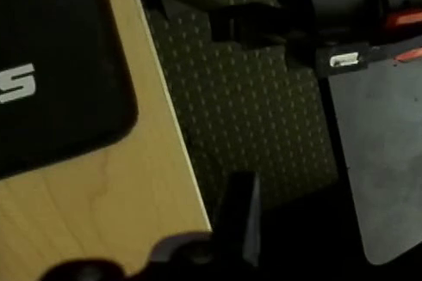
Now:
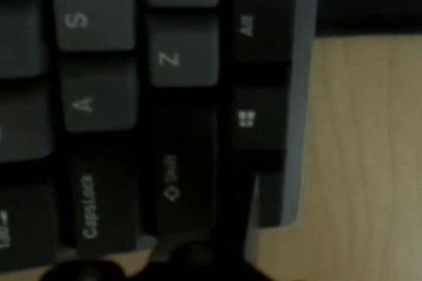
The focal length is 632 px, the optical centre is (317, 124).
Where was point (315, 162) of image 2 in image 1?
[15, 259]
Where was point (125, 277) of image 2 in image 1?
on the gripper
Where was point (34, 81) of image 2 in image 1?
out of view
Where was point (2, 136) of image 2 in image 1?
out of view
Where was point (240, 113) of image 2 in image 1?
out of view
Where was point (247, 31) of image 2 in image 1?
out of view
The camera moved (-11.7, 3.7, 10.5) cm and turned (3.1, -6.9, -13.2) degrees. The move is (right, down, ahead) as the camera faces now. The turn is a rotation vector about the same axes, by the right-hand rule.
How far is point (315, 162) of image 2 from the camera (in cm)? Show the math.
Same point in image 1: (15, 259)
Lens distortion: small
With the camera's turn undone = (15, 259) rotated by (-3.1, 6.9, 13.2) degrees = (76, 226)
Parallax in x = 76 - 315 = -239 px
Pixels from centre = 76 - 317 = -241 px
Depth = (focal length * move right - pixels from centre * move ahead) / parallax = (632 * (-11.7) - (-241) * 10.5) / (-239) = (-7394.4 - (-2530.5)) / (-239) = -4863.9 / (-239) = 20.4 cm
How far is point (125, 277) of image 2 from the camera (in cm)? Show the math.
Same point in image 1: it moves with the camera, so can't triangulate
Estimated depth ~ 10.8 cm
